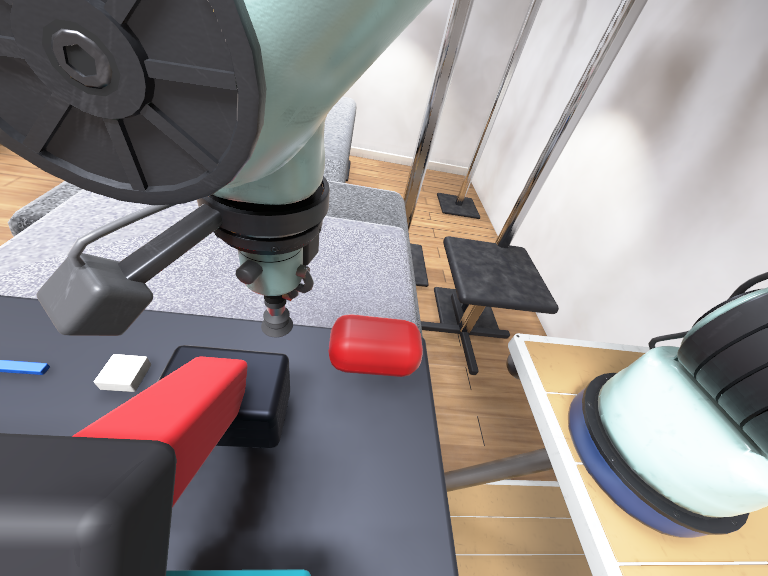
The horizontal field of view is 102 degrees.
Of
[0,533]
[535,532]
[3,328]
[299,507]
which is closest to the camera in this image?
[0,533]

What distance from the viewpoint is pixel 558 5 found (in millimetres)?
2195

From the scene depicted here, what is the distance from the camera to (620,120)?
155.9cm

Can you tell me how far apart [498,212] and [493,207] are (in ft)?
0.41

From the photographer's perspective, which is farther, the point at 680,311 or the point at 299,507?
the point at 680,311

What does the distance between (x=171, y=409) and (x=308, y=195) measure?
0.654 feet

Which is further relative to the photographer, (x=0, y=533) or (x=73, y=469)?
(x=73, y=469)

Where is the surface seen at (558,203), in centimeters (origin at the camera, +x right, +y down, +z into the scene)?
(108.3, -52.4, 194.6)

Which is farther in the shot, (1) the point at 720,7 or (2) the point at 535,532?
(1) the point at 720,7

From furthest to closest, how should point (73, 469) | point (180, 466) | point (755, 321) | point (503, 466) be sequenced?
point (503, 466) → point (755, 321) → point (180, 466) → point (73, 469)

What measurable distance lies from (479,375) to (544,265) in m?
0.90

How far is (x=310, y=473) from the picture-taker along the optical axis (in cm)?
40.5

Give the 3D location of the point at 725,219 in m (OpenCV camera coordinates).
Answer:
(1.173, -0.235, 1.077)

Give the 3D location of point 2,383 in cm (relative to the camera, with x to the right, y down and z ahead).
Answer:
(-50.3, 12.6, 41.4)

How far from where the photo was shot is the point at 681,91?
1277mm

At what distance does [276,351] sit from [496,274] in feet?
3.61

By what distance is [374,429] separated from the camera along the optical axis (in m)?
0.46

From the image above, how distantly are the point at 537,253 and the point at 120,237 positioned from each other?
7.014ft

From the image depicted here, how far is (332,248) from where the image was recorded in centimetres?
81.2

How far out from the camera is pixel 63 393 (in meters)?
0.42

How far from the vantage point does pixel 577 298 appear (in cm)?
169.9

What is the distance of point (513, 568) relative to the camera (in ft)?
3.12

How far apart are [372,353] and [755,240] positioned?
138.5 cm
